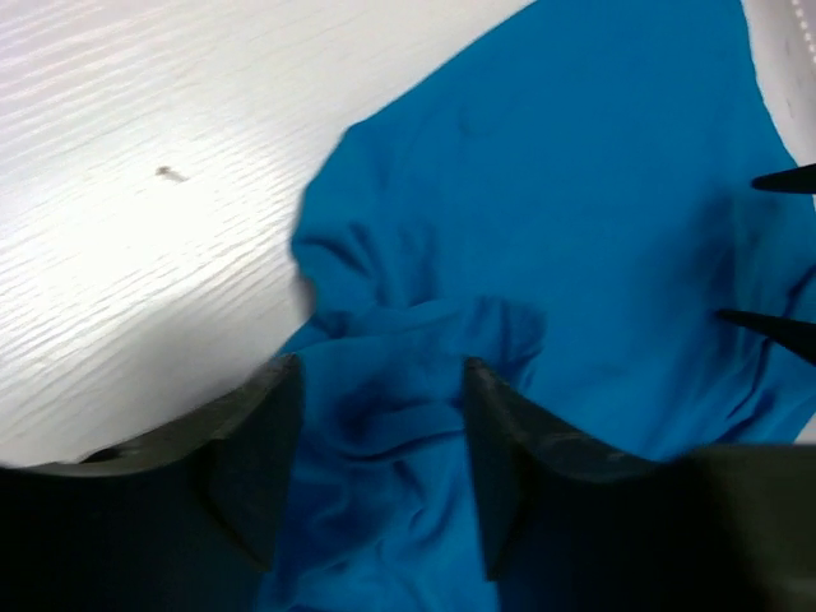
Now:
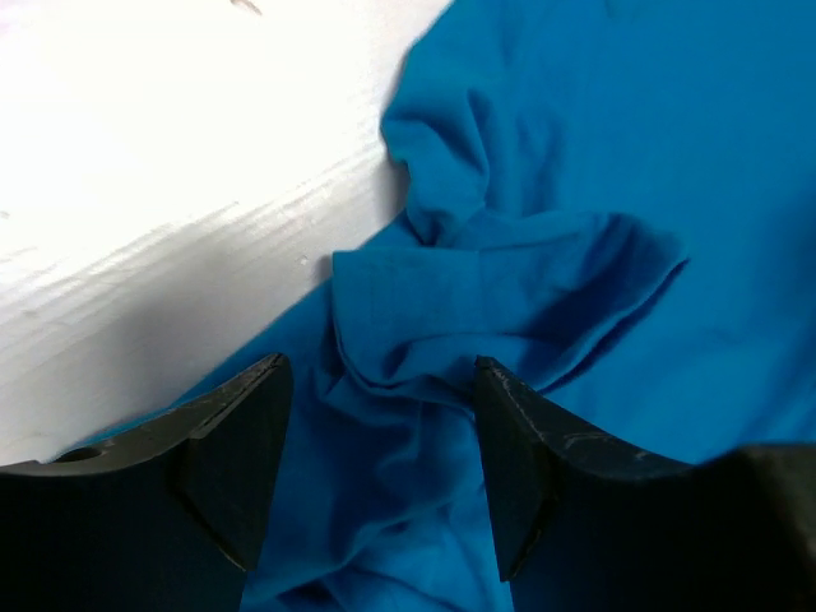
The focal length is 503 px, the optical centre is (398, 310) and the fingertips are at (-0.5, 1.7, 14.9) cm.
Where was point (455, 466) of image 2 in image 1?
[380, 512]
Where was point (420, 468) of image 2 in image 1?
[349, 518]
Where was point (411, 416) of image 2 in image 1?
[341, 474]
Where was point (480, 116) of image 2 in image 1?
[361, 237]
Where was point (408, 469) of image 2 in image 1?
[338, 521]
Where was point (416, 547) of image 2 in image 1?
[357, 583]
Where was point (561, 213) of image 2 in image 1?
[439, 301]
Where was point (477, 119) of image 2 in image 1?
[359, 239]
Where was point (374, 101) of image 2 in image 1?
[281, 231]
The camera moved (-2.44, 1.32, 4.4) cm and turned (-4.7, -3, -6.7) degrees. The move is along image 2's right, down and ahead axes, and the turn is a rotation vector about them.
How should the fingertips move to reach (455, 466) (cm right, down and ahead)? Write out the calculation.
Same point in image 1: (380, 512)
Lens distortion: small
With the camera's turn undone = (380, 512) rotated by (4.7, 3, 6.7) degrees = (386, 463)
Parallax in x = 386 - 455 = -69 px
Pixels from centre = 386 - 398 = -12 px
Depth = (focal length * move right - pixels from centre * move ahead) / parallax = (503 * (-2.44) - (-12) * 4.4) / (-69) = (-1227.32 - (-52.8)) / (-69) = -1174.52 / (-69) = 17.0 cm
Right of the camera = (x - centre x) * depth / focal length = (455 - 398) * 17.0 / 503 = 1.9 cm
Down from the camera = (y - centre y) * depth / focal length = (466 - 310) * 17.0 / 503 = 5.3 cm
From the fingertips = (right, down, depth) - fingertips = (1.9, 5.3, 17.0) - (-0.5, 1.7, 14.9) = (2.4, 3.6, 2.1) cm
Between the fingers? no
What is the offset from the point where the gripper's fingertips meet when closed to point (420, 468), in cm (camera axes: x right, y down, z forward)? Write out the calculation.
Same point in image 1: (349, 518)
Lens distortion: small
With the camera's turn undone = (349, 518) rotated by (4.7, 3, 6.7) degrees = (356, 465)
Parallax in x = 356 - 420 = -64 px
Pixels from centre = 356 - 398 = -42 px
Depth = (focal length * move right - pixels from centre * move ahead) / parallax = (503 * (-2.44) - (-42) * 4.4) / (-64) = (-1227.32 - (-184.8)) / (-64) = -1042.52 / (-64) = 16.3 cm
Right of the camera = (x - centre x) * depth / focal length = (420 - 398) * 16.3 / 503 = 0.7 cm
Down from the camera = (y - centre y) * depth / focal length = (468 - 310) * 16.3 / 503 = 5.1 cm
From the fingertips = (right, down, depth) - fingertips = (0.7, 5.1, 16.3) - (-0.5, 1.7, 14.9) = (1.2, 3.4, 1.4) cm
Between the fingers? no
